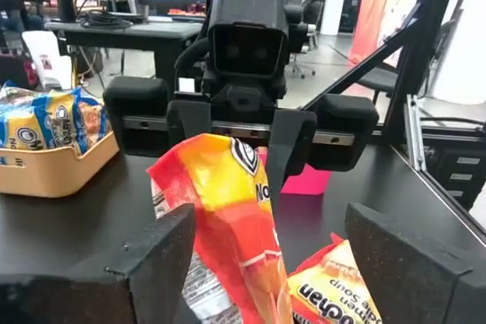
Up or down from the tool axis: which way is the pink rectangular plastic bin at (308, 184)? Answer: You'd move down.
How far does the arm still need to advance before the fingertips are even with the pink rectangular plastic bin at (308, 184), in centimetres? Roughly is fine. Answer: The pink rectangular plastic bin at (308, 184): 29cm.
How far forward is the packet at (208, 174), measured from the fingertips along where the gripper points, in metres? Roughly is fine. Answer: Close to 0.01m.
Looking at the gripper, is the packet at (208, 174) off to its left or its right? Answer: Looks like left.
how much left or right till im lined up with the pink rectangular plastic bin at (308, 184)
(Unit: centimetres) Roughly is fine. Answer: Close to 8cm right.
